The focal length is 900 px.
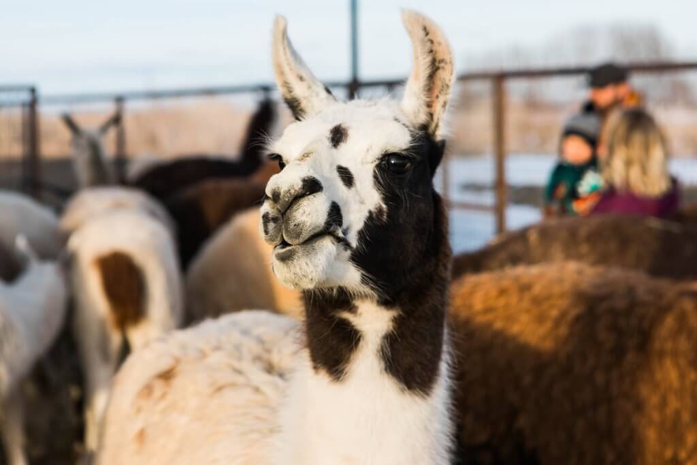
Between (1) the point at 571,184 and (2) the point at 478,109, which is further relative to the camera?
(2) the point at 478,109

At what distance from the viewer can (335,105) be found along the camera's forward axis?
85.5 inches

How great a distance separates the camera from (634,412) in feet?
9.87

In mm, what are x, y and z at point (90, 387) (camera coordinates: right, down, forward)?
(-1403, 845, 4922)

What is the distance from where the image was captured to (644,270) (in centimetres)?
439

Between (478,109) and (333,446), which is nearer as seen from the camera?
(333,446)

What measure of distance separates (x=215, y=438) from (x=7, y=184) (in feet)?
39.1

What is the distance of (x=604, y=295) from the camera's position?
329cm

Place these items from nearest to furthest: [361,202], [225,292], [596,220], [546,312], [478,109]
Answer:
1. [361,202]
2. [546,312]
3. [596,220]
4. [225,292]
5. [478,109]

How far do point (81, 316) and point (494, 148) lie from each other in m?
3.88

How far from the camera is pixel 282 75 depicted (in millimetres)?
2246

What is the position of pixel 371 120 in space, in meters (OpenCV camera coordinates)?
(0.05, -0.25, 2.04)

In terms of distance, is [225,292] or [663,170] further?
[225,292]

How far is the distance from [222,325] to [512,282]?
1217 mm

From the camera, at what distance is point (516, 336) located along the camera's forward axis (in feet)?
11.0

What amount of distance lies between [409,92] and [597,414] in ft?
5.01

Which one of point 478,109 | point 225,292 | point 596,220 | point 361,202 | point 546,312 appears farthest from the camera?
point 478,109

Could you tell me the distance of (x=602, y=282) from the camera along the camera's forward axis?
339 centimetres

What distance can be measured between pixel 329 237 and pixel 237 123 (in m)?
18.2

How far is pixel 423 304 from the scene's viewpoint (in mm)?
2059

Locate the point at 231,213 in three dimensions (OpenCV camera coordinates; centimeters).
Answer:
(-88, -14, 680)

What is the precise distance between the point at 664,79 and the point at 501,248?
3.00m

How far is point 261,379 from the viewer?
2.64 meters
